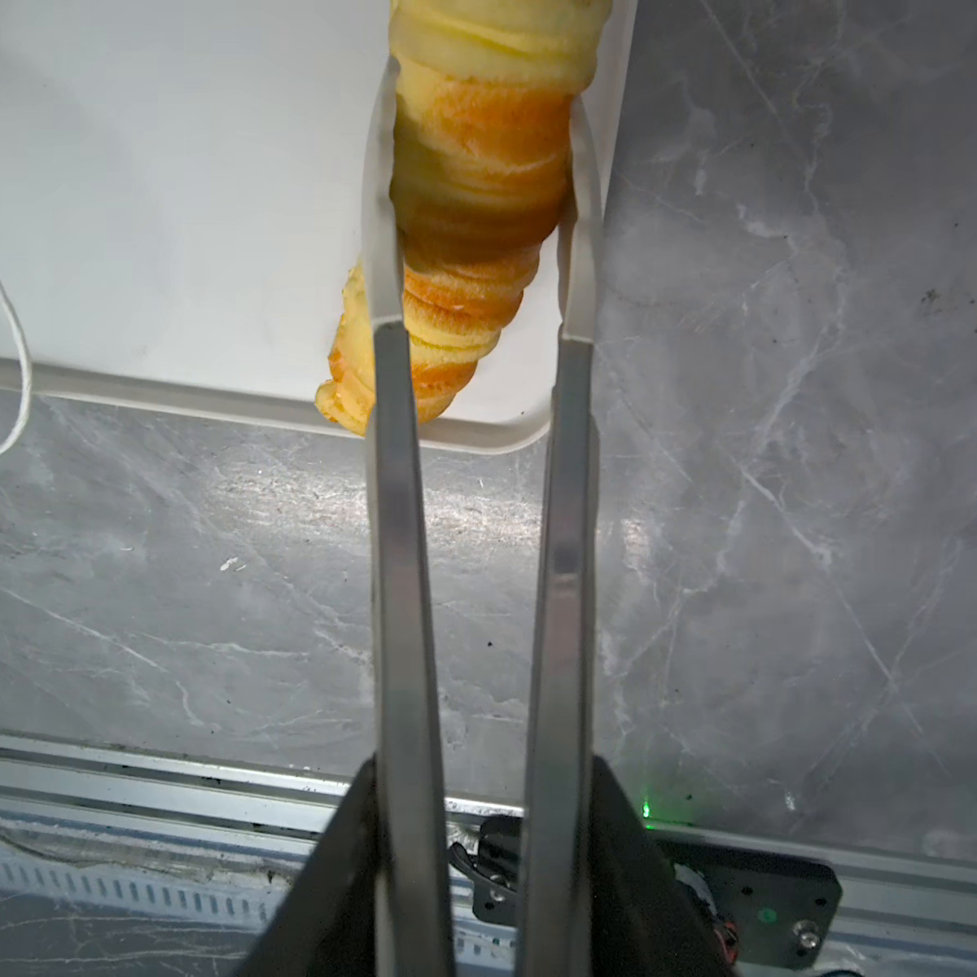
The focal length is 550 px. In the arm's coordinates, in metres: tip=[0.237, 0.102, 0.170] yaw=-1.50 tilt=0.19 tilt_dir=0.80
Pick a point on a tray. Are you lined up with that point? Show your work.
Tray: at (170, 212)
Where the gripper would land: (517, 469)
Error right in the picture ≈ -0.141 m
Error up in the picture ≈ 0.100 m
Picture right, in the arm's axes = (cos(yaw), sin(yaw)) = (cos(-1.50), sin(-1.50)) = (0.071, -0.997)
Picture up, in the arm's axes = (-sin(yaw), cos(yaw)) = (0.997, 0.071)
Move = error right × picture right + error up × picture up = -0.141 × (0.071, -0.997) + 0.100 × (0.997, 0.071) = (0.090, 0.148) m
New position = tip + move = (0.237, 0.102) + (0.090, 0.148) = (0.327, 0.250) m
Distance to move = √(0.090² + 0.148²) = 0.173 m
Lined up (within 0.02 m)? 0.173 ≥ 0.02, so no
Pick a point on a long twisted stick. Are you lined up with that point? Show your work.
Long twisted stick: at (475, 212)
Where the gripper would land: (517, 469)
Error right in the picture ≈ -0.008 m
Error up in the picture ≈ 0.091 m
Picture right, in the arm's axes = (cos(yaw), sin(yaw)) = (cos(-1.50), sin(-1.50)) = (0.071, -0.997)
Picture up, in the arm's axes = (-sin(yaw), cos(yaw)) = (0.997, 0.071)
Move = error right × picture right + error up × picture up = -0.008 × (0.071, -0.997) + 0.091 × (0.997, 0.071) = (0.090, 0.014) m
New position = tip + move = (0.237, 0.102) + (0.090, 0.014) = (0.327, 0.116) m
Distance to move = √(0.090² + 0.014²) = 0.091 m
Lined up (within 0.02 m)? 0.091 ≥ 0.02, so no
